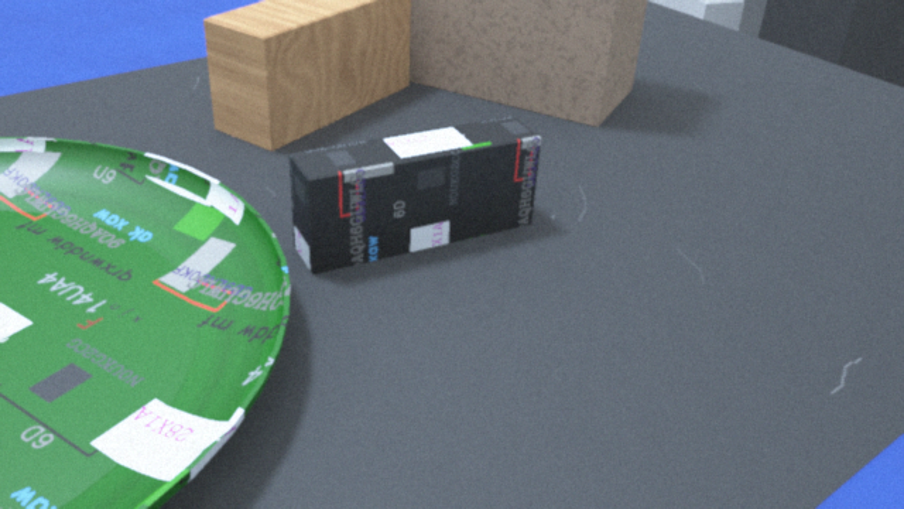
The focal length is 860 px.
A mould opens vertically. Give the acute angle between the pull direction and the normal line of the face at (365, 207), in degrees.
90
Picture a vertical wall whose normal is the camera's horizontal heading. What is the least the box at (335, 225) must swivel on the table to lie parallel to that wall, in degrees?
27
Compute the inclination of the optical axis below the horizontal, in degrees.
33
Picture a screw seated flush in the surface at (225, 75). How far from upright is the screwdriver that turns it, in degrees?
90
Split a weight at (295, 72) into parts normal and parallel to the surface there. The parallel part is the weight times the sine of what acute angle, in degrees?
90
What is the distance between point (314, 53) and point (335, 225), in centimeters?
13
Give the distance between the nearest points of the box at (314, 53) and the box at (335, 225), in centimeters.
8
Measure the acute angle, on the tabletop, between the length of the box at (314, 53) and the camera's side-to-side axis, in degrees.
56
